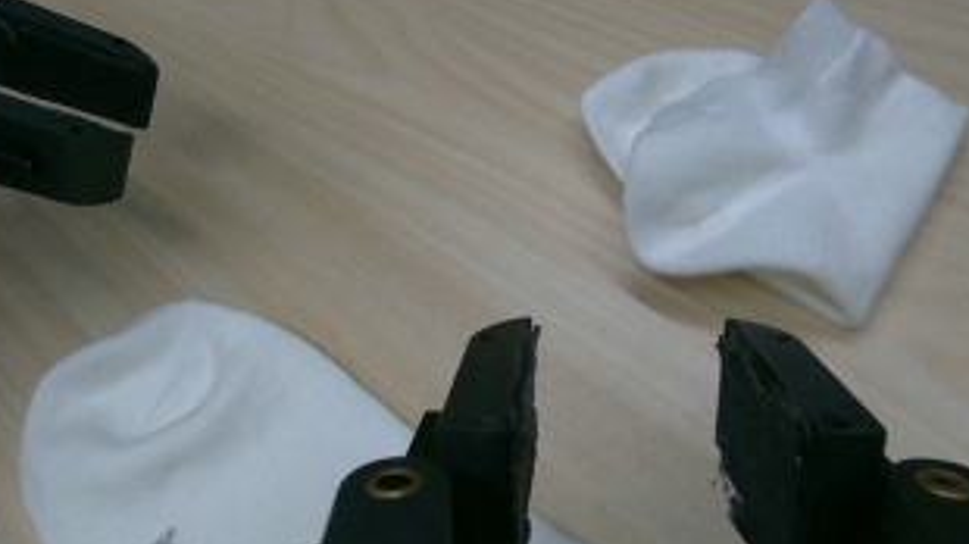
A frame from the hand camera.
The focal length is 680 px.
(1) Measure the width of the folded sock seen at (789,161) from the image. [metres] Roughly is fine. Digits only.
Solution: 0.10
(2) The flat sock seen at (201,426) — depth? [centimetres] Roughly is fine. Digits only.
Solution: 18
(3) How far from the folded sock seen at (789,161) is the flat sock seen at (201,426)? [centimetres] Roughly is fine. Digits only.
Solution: 17
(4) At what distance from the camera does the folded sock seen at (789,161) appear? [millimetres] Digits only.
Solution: 185
